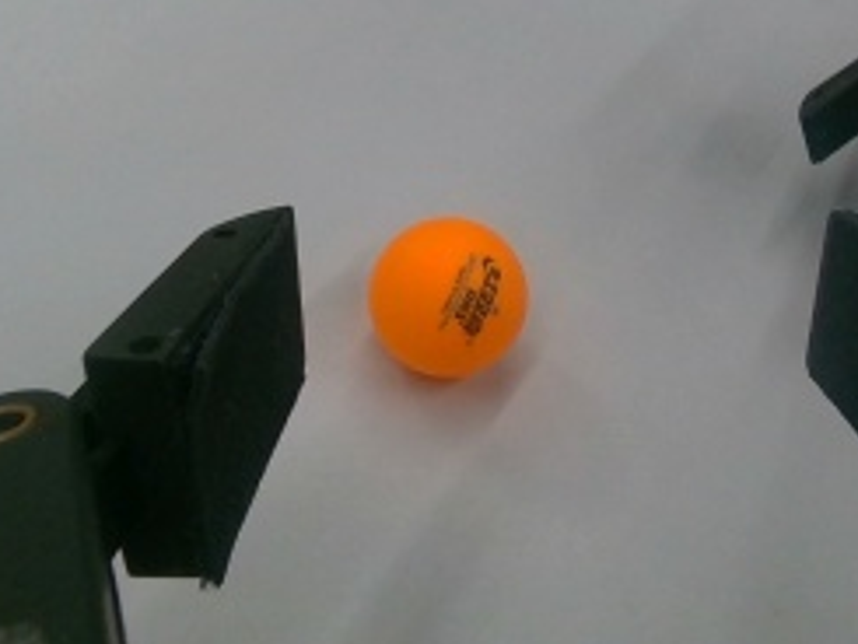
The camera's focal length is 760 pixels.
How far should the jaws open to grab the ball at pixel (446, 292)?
approximately 0.038 meters
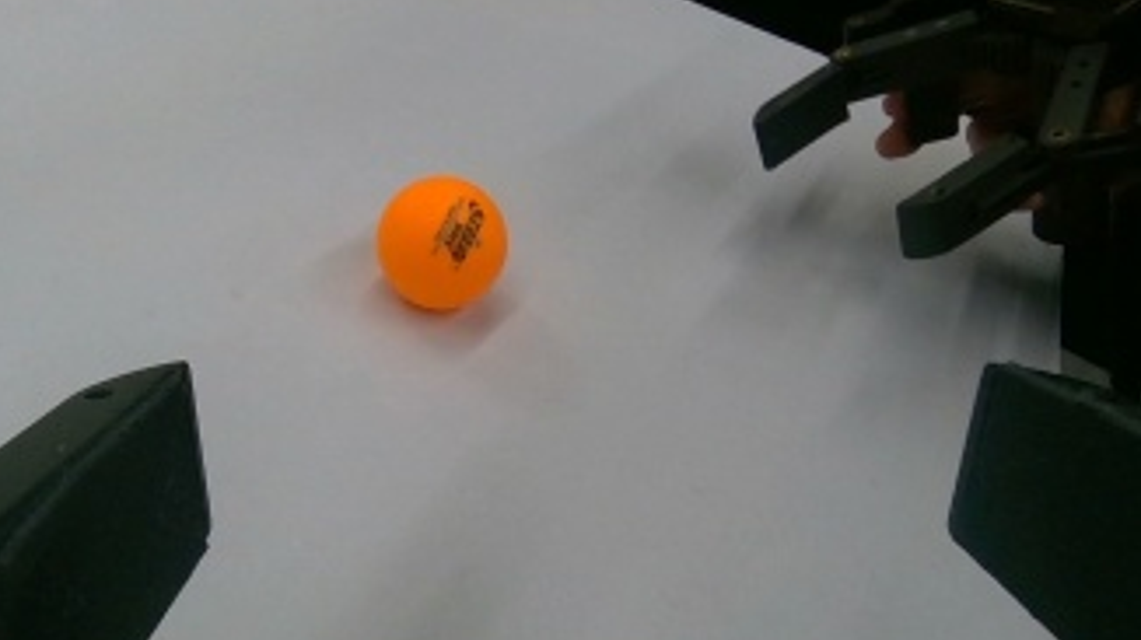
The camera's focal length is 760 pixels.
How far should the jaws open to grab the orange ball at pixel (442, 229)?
approximately 0.037 meters
